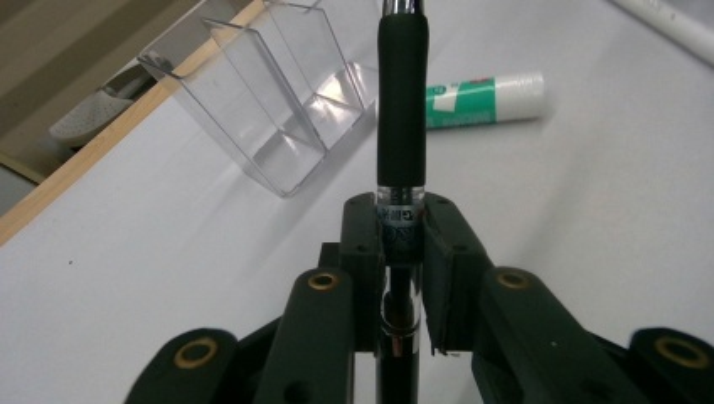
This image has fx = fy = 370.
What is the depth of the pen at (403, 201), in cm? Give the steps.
Real size ≈ 1.1 cm
Endpoints: (378, 201), (423, 202)
Apparent size = √((423 - 378)² + (202 - 201)²) = 45 px
Depth = focal length × real size / apparent size = 370 × 1.1 / 45 = 9.0 cm
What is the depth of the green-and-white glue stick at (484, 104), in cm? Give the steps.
Real size ≈ 2.4 cm
Endpoints: (482, 80), (487, 121)
Apparent size = √((487 - 482)² + (121 - 80)²) = 41 px
Depth = focal length × real size / apparent size = 370 × 2.4 / 41 = 21.7 cm
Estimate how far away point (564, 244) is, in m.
0.171
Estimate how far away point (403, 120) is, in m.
0.087
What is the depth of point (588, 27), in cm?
24.1
